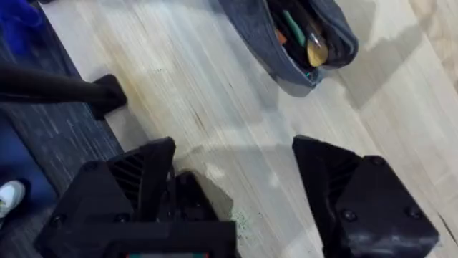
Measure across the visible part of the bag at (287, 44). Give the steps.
True size ≈ 13.8 cm
Opposite edges: (247, 44), (357, 44)
Size in the image = 357 - 247 = 110 px
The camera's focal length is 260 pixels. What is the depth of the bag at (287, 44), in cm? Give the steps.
Depth = focal length · true size / size in the image = 260 · 13.8 / 110 = 32.6 cm
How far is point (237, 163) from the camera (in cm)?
36.9
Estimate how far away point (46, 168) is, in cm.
124.0
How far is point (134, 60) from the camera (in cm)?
36.5
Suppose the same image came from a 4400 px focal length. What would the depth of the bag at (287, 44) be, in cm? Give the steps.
Depth = focal length · true size / size in the image = 4400 · 13.8 / 110 = 552.0 cm
